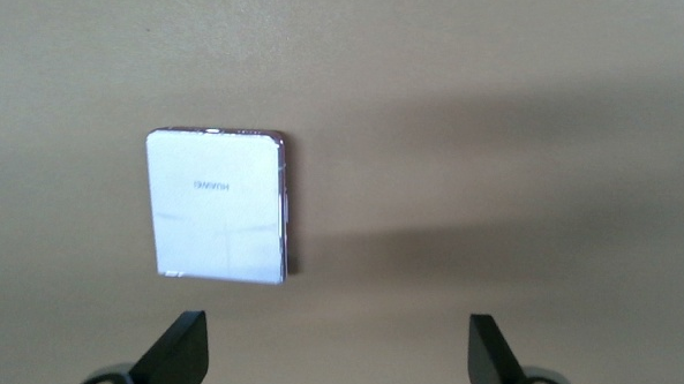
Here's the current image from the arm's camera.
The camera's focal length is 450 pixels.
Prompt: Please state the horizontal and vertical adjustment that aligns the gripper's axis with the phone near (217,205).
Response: 72 mm to the left, 28 mm up

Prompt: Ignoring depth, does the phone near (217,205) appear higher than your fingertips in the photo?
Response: Yes

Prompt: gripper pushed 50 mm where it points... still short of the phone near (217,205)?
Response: Yes

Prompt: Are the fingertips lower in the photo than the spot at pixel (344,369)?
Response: No

